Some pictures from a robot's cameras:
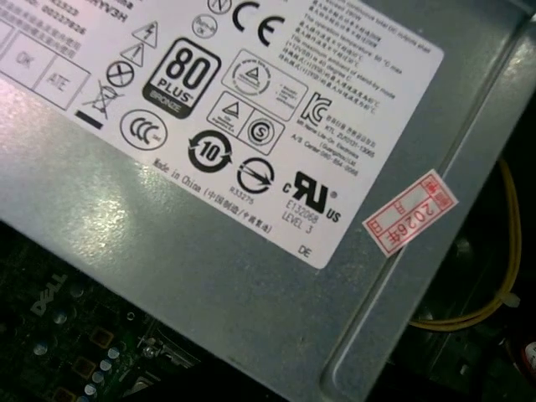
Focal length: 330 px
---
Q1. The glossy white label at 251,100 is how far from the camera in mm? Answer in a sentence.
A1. Its depth is about 54 mm.

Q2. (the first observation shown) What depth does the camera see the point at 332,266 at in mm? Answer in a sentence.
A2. The point at 332,266 sits about 52 mm away.

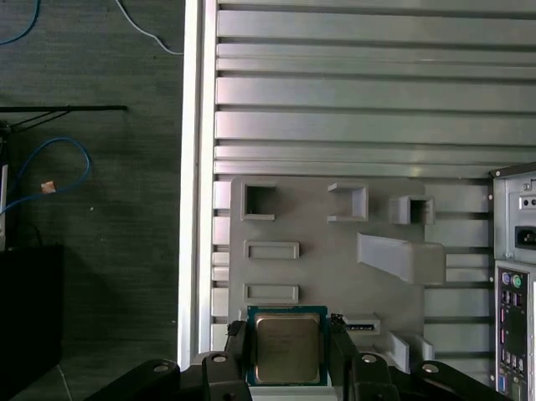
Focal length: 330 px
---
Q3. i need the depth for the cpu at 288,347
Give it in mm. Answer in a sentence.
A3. Its depth is about 149 mm.

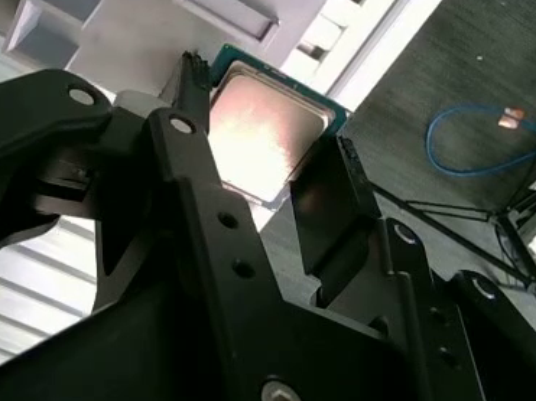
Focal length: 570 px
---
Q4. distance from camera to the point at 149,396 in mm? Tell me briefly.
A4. 67 mm, roughly.

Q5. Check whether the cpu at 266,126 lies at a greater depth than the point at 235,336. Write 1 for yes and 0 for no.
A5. 1

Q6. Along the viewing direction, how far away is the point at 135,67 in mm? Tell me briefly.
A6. Maybe 330 mm.

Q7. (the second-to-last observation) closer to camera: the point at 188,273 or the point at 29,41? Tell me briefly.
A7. The point at 188,273, by the look of it.

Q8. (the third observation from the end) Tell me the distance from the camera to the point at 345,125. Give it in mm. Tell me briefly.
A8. Estimated at 54 mm.

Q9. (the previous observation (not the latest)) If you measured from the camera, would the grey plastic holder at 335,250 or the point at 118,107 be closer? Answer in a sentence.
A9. The nearer one is the grey plastic holder at 335,250.

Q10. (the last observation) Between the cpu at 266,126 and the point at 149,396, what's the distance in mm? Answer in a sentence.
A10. The distance is about 94 mm.

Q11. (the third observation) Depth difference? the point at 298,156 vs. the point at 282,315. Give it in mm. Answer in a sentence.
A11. It's 77 mm deeper.

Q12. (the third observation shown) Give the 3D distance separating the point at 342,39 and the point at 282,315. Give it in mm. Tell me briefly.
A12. About 279 mm.

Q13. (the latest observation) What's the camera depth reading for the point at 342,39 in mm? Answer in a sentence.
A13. The depth is 332 mm.

